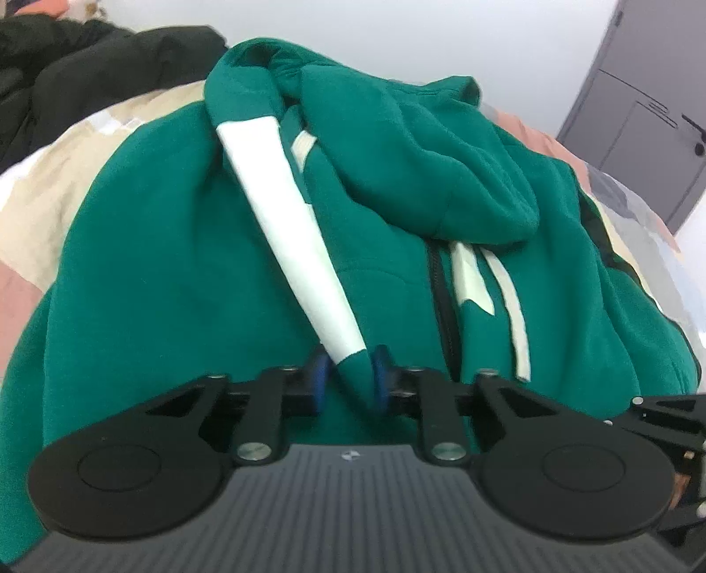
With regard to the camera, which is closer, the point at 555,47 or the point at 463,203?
the point at 463,203

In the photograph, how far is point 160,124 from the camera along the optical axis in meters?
0.19

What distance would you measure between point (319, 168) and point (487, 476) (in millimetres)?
215

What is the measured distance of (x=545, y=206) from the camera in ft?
0.92

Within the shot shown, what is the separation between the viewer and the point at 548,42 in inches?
42.89

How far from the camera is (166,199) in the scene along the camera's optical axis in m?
0.18

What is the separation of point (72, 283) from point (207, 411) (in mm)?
120

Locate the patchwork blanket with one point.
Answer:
(49, 194)

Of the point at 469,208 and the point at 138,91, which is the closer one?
the point at 469,208

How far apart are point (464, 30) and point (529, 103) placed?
1.727 ft

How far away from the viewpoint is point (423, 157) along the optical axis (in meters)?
0.23

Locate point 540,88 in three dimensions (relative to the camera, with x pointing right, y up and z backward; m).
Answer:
(0.974, 0.998, -1.291)

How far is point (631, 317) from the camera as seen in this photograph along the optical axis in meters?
0.24

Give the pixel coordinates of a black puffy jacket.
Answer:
(88, 75)

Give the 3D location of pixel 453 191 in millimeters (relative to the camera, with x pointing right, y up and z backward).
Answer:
(74, 65, -228)

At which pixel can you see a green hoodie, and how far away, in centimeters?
(185, 273), 16.4 centimeters

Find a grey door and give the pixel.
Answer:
(649,119)

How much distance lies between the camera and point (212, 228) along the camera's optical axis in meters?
0.19

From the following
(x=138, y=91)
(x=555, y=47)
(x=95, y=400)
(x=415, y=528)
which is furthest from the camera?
(x=555, y=47)

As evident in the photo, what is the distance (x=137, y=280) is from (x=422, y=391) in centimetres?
15.1

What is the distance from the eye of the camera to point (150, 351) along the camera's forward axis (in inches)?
5.37

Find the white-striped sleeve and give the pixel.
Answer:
(305, 247)
